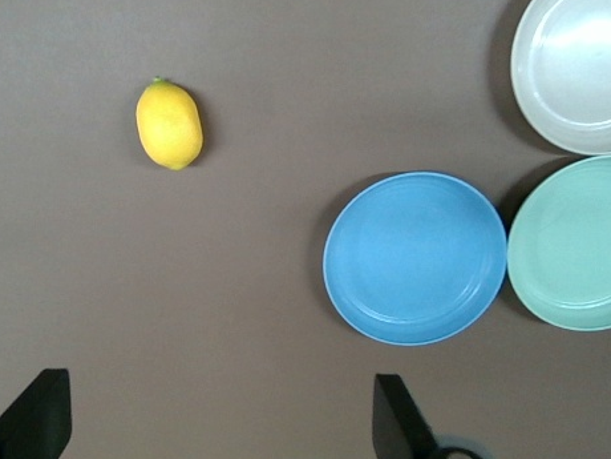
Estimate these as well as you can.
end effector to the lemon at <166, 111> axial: 33.9 cm.
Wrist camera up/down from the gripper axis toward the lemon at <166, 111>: Up.
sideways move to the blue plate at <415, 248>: 18.7 cm right.
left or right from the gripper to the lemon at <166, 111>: Left.
